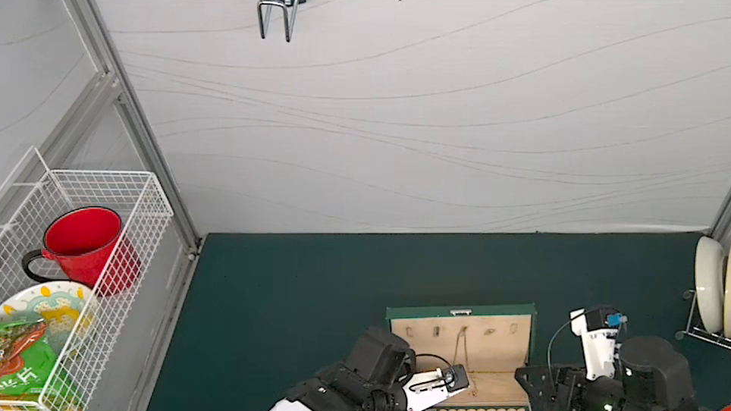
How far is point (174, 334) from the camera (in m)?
1.077
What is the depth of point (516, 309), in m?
0.841
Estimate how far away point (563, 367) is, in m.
0.686
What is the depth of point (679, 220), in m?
1.246
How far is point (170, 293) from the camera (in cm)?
119.1
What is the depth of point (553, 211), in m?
1.227
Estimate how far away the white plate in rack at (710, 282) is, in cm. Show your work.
Actual size ≈ 17.4 cm
Edges: (710, 235), (710, 330)
Size in pixels = 330 − 235 = 95 px
Focal length ≈ 550 px
Depth = focal length × actual size ÷ size in pixels = 550 × 17.4 ÷ 95 = 100.7 cm
